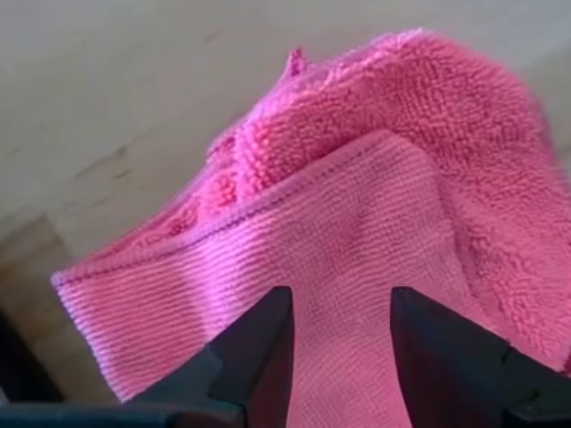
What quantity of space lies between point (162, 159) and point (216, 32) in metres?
0.047

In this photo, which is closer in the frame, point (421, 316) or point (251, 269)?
point (421, 316)

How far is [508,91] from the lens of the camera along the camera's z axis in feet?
0.468

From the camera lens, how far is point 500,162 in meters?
0.150

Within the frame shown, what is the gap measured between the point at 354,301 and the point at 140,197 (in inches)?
3.27

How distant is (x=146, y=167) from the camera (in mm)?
168

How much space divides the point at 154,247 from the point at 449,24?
12.0 centimetres

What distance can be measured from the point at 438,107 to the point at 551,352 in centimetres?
9.0

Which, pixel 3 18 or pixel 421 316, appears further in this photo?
pixel 3 18

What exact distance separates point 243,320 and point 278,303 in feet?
0.038

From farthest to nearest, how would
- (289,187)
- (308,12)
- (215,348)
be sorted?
(308,12), (289,187), (215,348)

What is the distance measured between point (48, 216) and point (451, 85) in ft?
0.474

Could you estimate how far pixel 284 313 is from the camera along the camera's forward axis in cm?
8.9

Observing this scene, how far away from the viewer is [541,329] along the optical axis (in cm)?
15.3

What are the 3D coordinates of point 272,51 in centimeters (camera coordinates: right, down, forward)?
(-0.4, -5.4, 15.9)

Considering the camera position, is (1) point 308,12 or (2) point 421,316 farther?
(1) point 308,12

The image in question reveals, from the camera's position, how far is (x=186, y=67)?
0.530 feet

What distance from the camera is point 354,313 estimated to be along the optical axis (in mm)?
148

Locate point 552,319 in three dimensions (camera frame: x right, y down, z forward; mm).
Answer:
(89, 35, 153)

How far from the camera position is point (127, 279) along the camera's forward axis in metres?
0.148

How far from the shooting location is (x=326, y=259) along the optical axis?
14.2 centimetres

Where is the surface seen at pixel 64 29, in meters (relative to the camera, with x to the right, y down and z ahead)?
(-0.074, -0.062, 0.161)

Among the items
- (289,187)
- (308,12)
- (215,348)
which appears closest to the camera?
(215,348)
